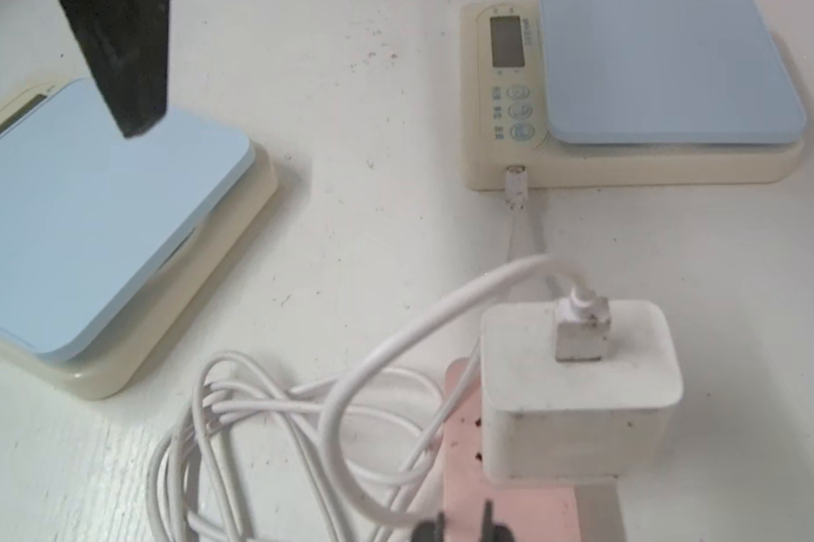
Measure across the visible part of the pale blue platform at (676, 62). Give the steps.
True span ≈ 12.4 cm
Edge pixels: (544, 62), (782, 62)
Apparent span = 782 − 544 = 238 px
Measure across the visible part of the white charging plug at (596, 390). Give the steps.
True span ≈ 5.4 cm
Edge pixels: (483, 393), (682, 388)
Apparent span = √((682 − 483)² + (393 − 388)²) = 199 px
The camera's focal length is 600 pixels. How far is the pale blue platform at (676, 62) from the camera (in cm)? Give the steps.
Distance = focal length × true span ÷ apparent span = 600 × 12.4 ÷ 238 = 31.3 cm
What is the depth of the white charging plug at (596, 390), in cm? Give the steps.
Distance = focal length × true span ÷ apparent span = 600 × 5.4 ÷ 199 = 16.3 cm
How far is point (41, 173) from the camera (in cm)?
28.4
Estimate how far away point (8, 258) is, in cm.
25.5
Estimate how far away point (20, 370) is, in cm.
26.2
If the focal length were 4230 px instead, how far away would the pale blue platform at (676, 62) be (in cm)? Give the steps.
Distance = focal length × true span ÷ apparent span = 4230 × 12.4 ÷ 238 = 220.4 cm
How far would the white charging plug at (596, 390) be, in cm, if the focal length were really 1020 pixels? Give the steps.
Distance = focal length × true span ÷ apparent span = 1020 × 5.4 ÷ 199 = 27.7 cm
